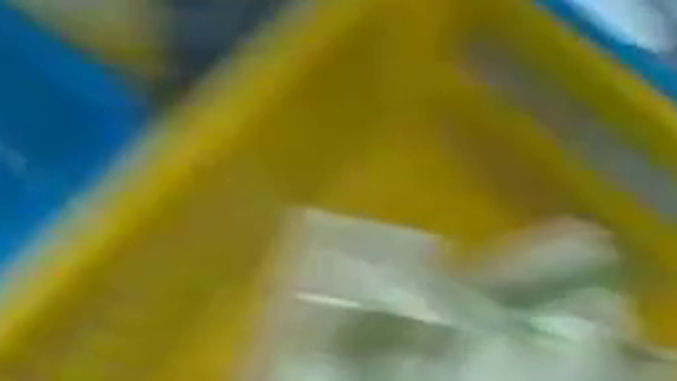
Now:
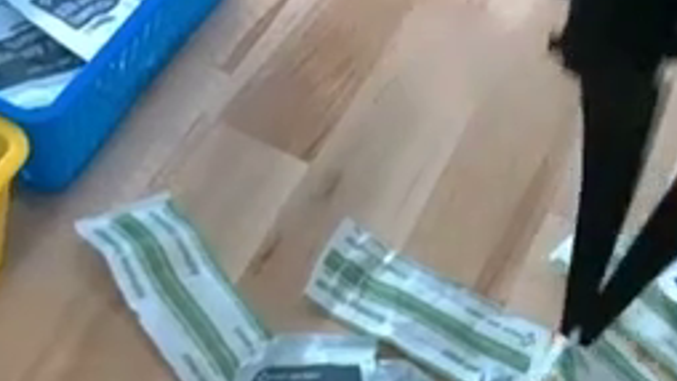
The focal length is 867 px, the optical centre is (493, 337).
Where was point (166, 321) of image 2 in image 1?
out of view
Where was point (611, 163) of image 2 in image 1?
out of view
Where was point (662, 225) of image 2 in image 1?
out of view
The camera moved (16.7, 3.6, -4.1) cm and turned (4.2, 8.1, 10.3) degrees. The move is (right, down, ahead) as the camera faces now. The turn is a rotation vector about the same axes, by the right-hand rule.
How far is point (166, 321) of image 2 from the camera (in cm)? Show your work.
In image 1: out of view, so can't triangulate
Depth ≈ 27.4 cm
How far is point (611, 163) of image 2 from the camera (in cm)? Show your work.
In image 1: out of view, so can't triangulate
Depth ≈ 21.0 cm
